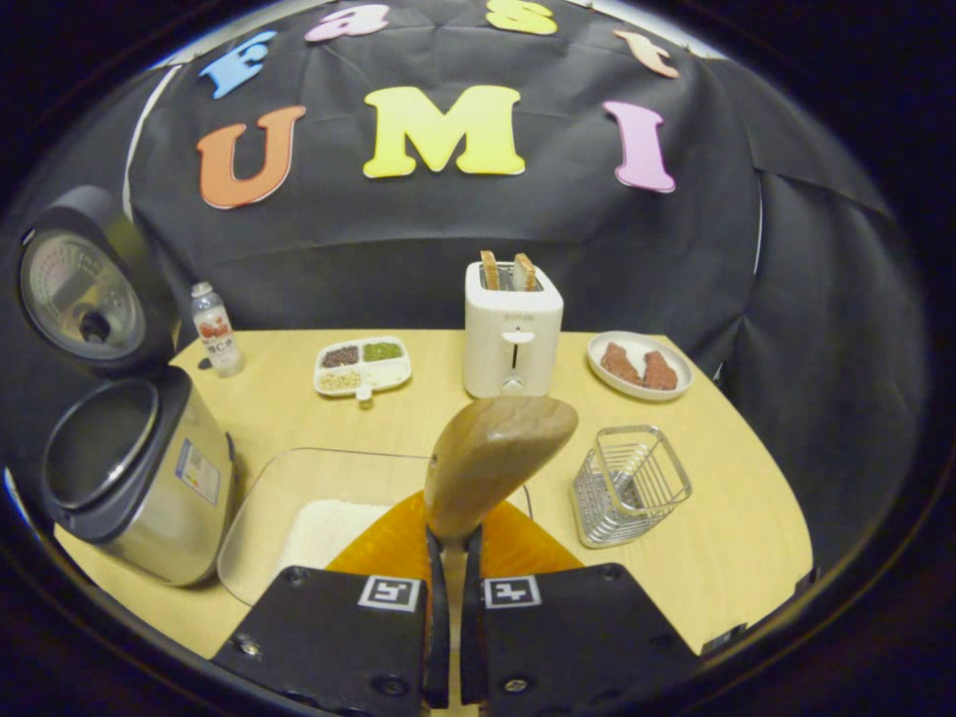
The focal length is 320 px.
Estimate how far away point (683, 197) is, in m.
0.548
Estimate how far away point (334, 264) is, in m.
0.690
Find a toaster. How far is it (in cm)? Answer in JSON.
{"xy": [510, 317], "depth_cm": 37.4}
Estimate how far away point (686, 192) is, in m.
0.538
